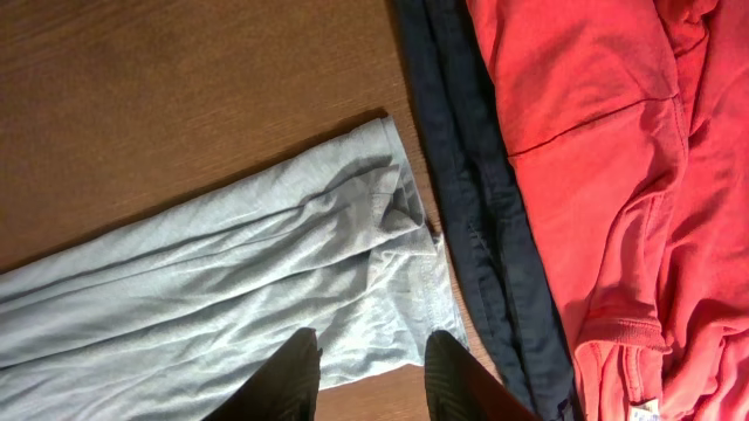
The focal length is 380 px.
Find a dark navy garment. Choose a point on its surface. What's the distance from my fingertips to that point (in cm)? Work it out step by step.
Where the fingertips would meet: pixel (370, 348), depth ≈ 9.5 cm
Dark navy garment: pixel (482, 211), depth ≈ 25.8 cm
Ahead = object depth - fingertip depth = 25.8 - 9.5 = 16.3 cm
Right of the fingertips ≈ 7.6 cm
Down from the fingertips ≈ -3.4 cm
Distance = sqrt(ahead^2 + right^2 + down^2) = sqrt(16.3^2 + 7.6^2 + (-3.4)^2) = 18.3 cm
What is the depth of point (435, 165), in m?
0.251
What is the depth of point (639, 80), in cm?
20.9
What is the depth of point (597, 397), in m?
0.288
